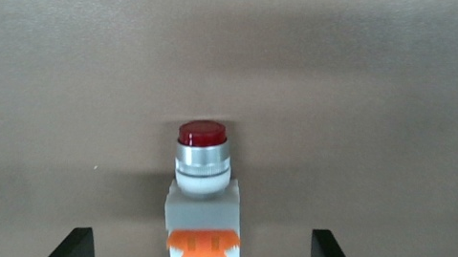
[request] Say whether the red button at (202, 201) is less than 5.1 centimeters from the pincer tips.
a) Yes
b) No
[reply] a
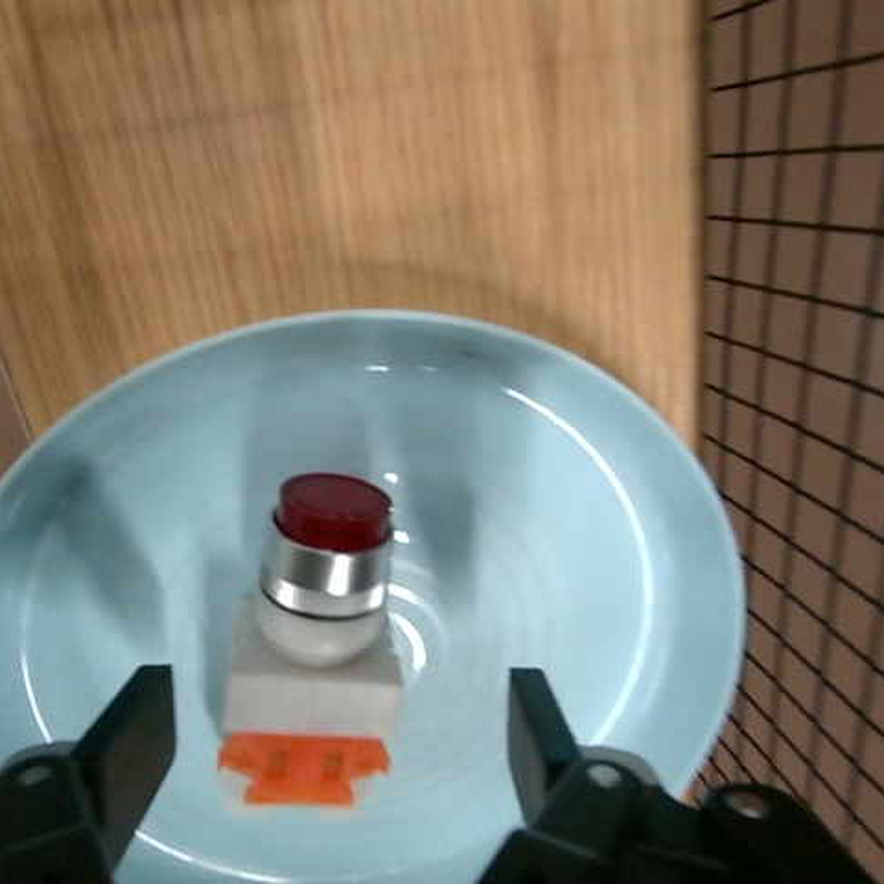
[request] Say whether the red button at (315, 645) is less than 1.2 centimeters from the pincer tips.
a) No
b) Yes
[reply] a
